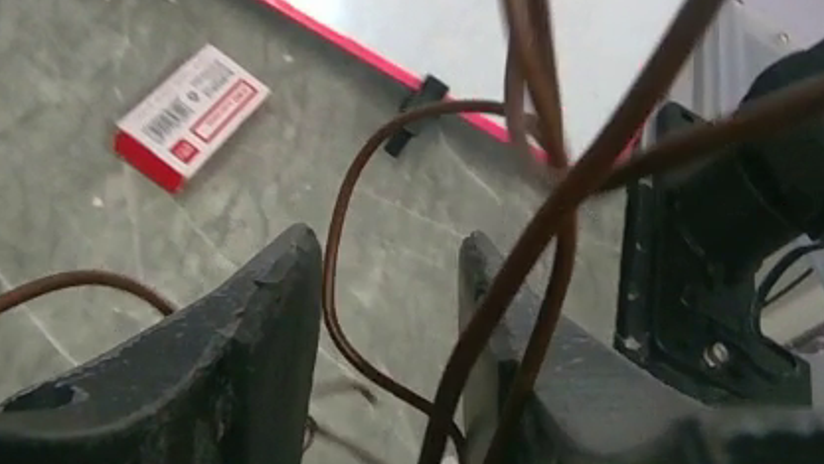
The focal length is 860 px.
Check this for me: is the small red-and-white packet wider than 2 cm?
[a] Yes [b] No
[a]
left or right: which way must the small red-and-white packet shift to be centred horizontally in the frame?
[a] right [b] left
[a]
